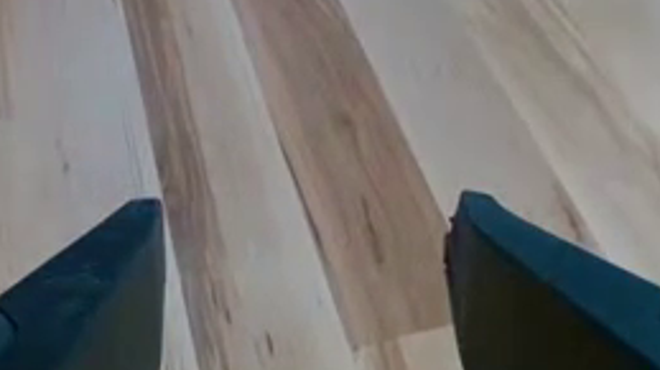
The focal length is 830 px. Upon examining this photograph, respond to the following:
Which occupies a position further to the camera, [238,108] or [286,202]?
[238,108]

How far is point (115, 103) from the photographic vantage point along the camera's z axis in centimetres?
29.9

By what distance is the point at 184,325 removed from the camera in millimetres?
249

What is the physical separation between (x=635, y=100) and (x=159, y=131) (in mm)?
174

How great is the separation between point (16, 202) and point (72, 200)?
0.062 feet

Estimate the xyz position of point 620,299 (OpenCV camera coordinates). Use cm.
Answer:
(2.6, 1.0, 7.9)

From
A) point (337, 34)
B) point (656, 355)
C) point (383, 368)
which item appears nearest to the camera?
point (656, 355)

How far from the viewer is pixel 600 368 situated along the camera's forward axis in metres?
0.073

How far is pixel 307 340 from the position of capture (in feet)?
0.818

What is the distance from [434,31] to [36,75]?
0.515 ft

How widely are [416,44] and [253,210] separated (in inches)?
3.96

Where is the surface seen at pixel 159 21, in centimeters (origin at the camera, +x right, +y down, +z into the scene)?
(-7.0, -6.6, 32.7)

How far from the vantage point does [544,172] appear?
0.960ft

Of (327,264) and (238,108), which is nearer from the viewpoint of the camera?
(327,264)

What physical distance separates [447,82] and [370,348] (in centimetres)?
11.2

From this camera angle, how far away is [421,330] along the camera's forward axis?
0.254 m

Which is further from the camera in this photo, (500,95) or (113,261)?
(500,95)

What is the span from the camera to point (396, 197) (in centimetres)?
28.2

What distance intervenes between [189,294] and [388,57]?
0.125m

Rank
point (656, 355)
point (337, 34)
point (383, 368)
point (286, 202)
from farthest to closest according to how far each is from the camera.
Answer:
point (337, 34)
point (286, 202)
point (383, 368)
point (656, 355)

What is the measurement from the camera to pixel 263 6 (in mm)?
335

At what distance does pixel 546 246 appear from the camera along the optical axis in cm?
9.2

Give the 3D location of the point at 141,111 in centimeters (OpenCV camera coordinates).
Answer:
(-7.0, -2.7, 29.8)
